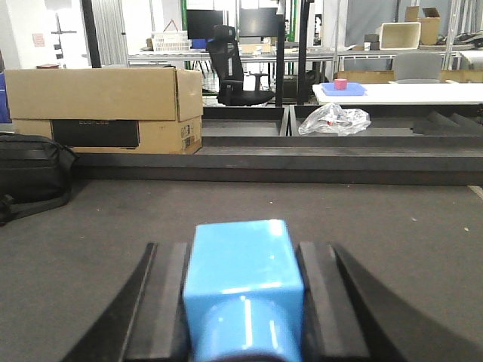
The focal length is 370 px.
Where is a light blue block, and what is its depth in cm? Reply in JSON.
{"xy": [241, 280], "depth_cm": 9.0}
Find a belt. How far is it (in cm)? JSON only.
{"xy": [392, 227], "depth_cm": 74.2}
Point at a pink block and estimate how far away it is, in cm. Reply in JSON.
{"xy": [341, 84], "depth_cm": 216.6}
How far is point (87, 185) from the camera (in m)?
0.98
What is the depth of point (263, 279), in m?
0.09
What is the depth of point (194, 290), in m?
0.09
